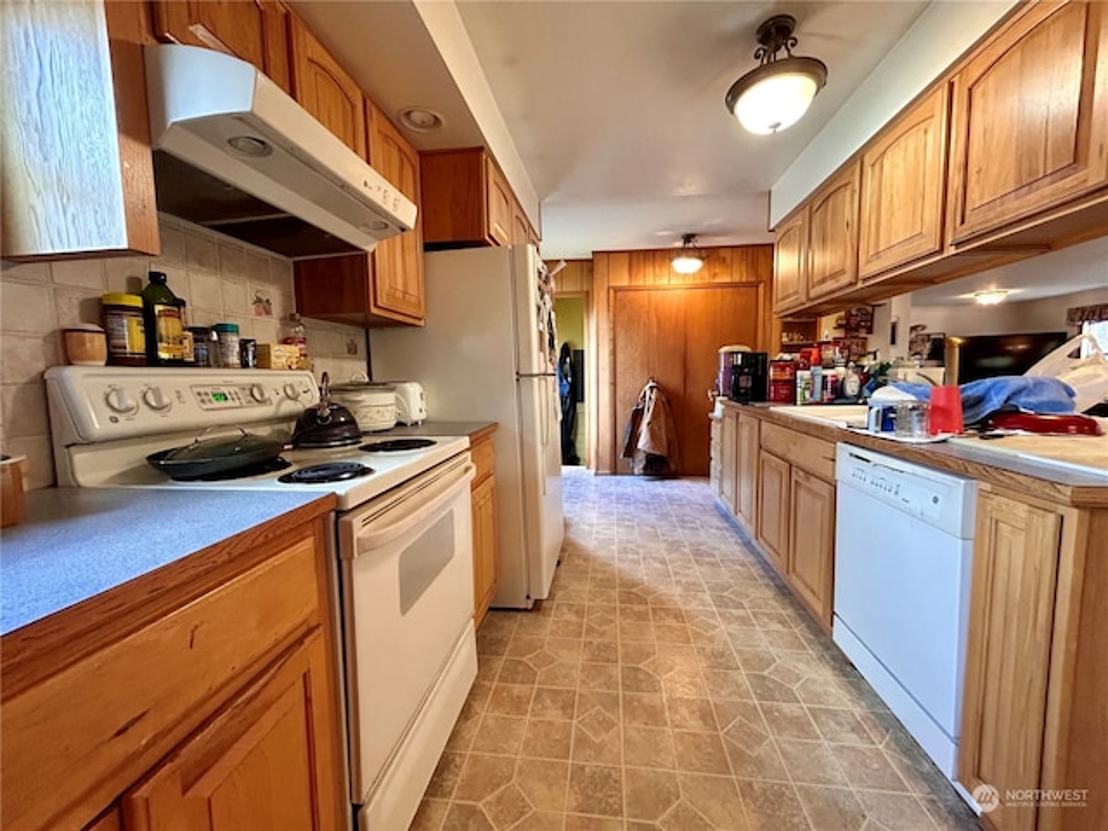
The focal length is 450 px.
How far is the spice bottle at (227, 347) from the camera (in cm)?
128.7
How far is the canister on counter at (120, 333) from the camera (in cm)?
101.5
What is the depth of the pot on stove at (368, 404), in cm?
168.2
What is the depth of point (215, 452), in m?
0.98
